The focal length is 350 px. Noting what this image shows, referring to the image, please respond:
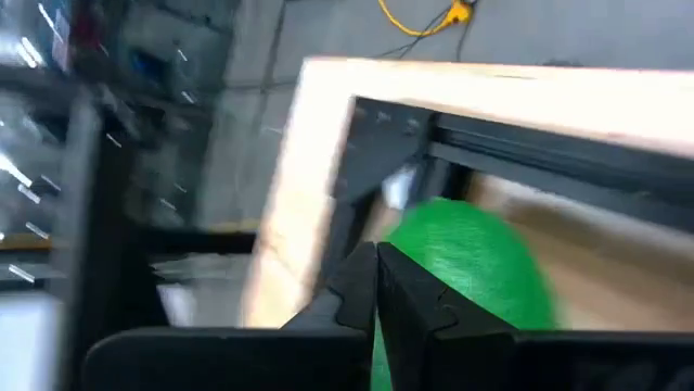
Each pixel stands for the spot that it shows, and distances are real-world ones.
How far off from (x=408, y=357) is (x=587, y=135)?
103 mm

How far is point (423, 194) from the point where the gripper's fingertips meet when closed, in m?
0.060

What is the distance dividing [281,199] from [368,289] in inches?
9.59

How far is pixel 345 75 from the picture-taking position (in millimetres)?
249

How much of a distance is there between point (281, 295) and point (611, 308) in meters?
0.232

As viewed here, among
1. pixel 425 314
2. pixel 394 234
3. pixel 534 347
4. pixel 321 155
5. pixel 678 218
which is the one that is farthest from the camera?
pixel 321 155

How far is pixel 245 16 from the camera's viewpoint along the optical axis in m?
2.717

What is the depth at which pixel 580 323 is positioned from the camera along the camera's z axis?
0.125 meters

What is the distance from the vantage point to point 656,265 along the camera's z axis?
0.357 feet

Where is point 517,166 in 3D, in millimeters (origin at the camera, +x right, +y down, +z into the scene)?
(62, -12, 129)

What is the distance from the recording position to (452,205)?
0.431 feet

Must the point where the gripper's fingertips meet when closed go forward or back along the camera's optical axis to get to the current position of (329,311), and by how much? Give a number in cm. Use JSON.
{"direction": "back", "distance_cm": 4.6}

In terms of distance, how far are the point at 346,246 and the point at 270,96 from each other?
7.774 feet

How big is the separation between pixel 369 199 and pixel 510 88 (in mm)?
85

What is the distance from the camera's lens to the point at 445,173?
0.152m

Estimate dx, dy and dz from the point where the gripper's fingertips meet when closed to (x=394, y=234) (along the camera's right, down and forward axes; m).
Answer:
(0.007, -0.005, 0.026)

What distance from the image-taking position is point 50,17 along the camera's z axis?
7.059 ft

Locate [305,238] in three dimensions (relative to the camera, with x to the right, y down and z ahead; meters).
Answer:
(-0.034, 0.031, 0.271)

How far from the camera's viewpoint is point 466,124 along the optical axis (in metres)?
0.143

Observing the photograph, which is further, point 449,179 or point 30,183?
point 30,183

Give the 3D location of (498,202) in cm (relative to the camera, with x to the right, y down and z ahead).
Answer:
(6.3, 0.2, 14.8)

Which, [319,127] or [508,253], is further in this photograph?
[319,127]

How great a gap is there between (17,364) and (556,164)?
2.938m

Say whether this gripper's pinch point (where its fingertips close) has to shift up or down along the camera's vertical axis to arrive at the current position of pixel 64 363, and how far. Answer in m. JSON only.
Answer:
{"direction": "down", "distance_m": 0.192}

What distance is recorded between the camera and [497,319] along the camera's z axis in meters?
0.061

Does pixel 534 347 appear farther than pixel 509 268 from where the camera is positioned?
No

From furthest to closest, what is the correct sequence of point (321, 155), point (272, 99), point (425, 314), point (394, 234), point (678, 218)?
1. point (272, 99)
2. point (321, 155)
3. point (394, 234)
4. point (678, 218)
5. point (425, 314)
